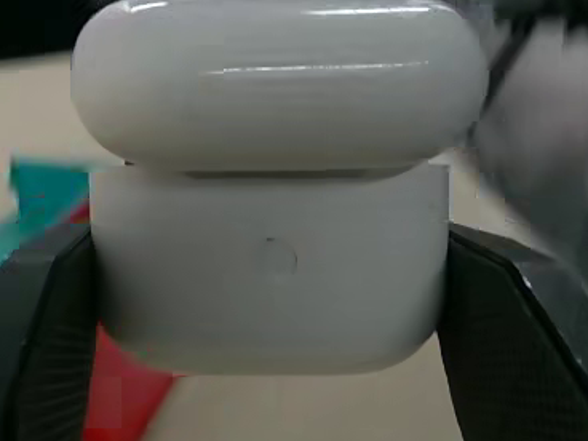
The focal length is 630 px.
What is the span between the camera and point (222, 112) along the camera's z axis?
76 millimetres

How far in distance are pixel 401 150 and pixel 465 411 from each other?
36 millimetres

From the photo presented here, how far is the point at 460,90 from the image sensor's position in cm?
7.9

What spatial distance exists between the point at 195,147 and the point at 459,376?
1.86 inches

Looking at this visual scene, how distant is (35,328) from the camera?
0.212 feet

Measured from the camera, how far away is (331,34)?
76 mm

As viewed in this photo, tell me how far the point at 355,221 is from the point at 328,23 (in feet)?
0.083

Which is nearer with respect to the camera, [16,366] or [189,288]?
[16,366]

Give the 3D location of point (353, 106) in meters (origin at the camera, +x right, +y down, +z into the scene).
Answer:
(0.007, -0.014, 0.077)

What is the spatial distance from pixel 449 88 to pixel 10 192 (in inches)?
14.65

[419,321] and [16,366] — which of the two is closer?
[16,366]

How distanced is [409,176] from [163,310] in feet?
0.123

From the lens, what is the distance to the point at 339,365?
87 millimetres

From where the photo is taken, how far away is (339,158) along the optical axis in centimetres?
8.0

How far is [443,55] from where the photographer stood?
7.8 cm

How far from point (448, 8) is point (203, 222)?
42mm

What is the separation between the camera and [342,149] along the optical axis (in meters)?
0.079

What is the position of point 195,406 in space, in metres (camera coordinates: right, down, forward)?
(-0.035, 0.066, 0.223)

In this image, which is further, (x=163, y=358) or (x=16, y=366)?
(x=163, y=358)

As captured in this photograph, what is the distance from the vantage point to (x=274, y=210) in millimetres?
83

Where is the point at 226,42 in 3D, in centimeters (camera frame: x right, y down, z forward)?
(-0.8, -2.2, 7.5)
